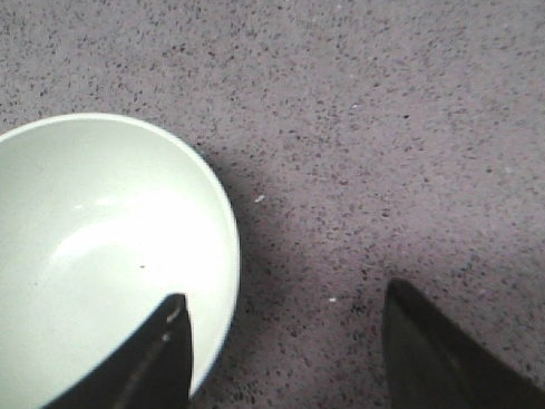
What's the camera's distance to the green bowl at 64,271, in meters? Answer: The camera is 0.263 m from the green bowl at 64,271.
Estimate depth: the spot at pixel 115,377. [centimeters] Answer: Roughly 8.2 cm from the viewpoint.
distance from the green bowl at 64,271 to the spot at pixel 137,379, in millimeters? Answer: ~198 mm
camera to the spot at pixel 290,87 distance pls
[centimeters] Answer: Close to 29.2 cm.
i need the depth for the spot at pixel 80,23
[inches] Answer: I'd estimate 12.7 in.
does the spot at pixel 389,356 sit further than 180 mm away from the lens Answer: No
